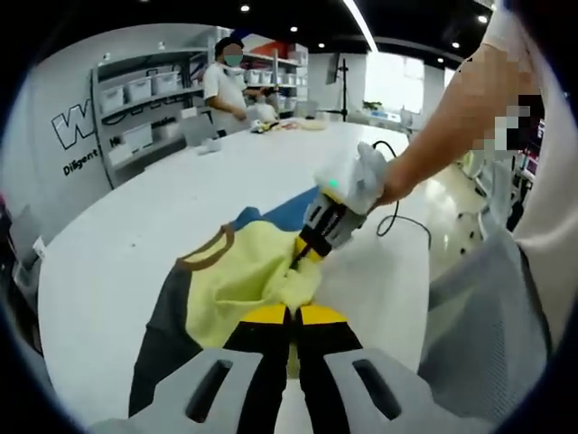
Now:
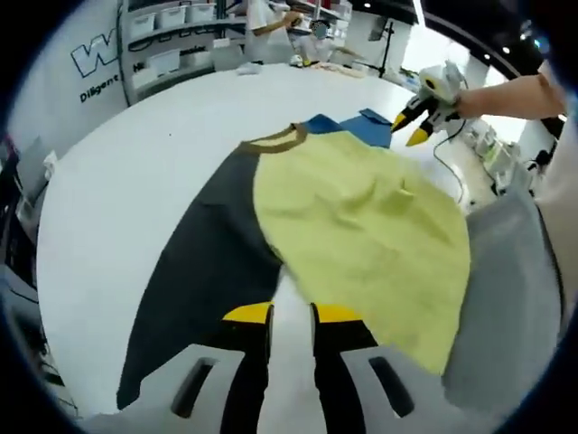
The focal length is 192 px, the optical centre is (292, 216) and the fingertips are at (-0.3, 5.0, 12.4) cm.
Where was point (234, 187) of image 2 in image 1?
[172, 313]
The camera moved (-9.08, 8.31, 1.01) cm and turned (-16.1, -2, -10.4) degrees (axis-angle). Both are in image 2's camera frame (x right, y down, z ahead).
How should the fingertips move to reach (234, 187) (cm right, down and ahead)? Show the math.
Match in image 1: (172, 313)
Lens distortion: too large to triangulate
Estimated depth ≈ 25.3 cm
Right of the camera ≈ -8.0 cm
Down from the camera ≈ -4.0 cm
Offset = (right, down, depth) - fingertips = (-8.0, -4.0, 25.3) - (-0.3, 5.0, 12.4) = (-7.7, -9.0, 12.9) cm
Between the fingers? no
